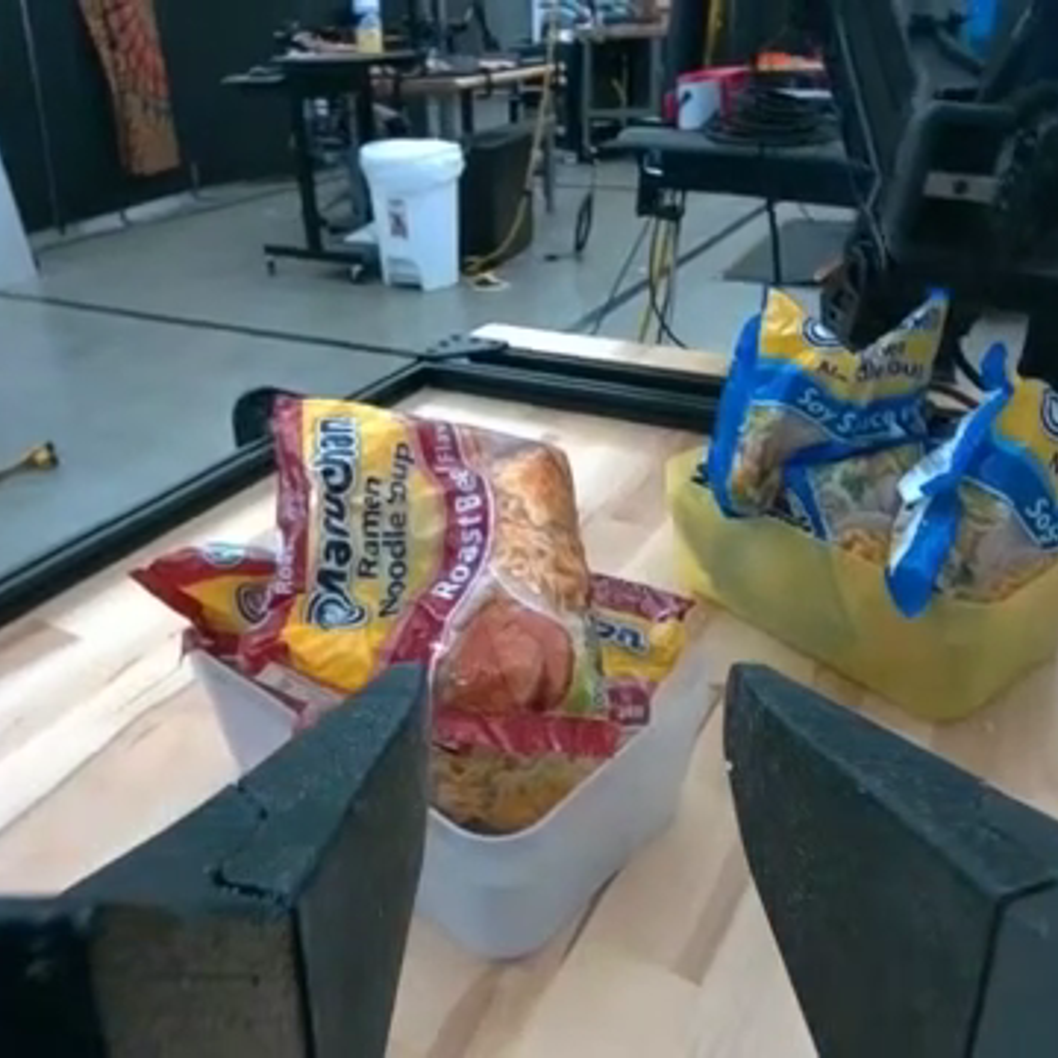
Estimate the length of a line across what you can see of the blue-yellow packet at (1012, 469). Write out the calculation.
Physical size: about 9.2 cm
Edge pixels: (959, 598), (1047, 386)
Apparent size = sqrt((1047 - 959)^2 + (598 - 386)^2) = 230 px
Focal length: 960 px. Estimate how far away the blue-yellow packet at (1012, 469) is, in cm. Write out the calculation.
Distance = focal length * physical size / apparent size = 960 * 9.2 / 230 = 38.4 cm
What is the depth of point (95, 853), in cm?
37.3
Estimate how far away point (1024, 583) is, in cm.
39.3
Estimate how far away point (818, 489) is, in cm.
43.3
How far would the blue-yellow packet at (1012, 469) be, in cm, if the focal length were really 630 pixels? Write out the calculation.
Distance = focal length * physical size / apparent size = 630 * 9.2 / 230 = 25.2 cm
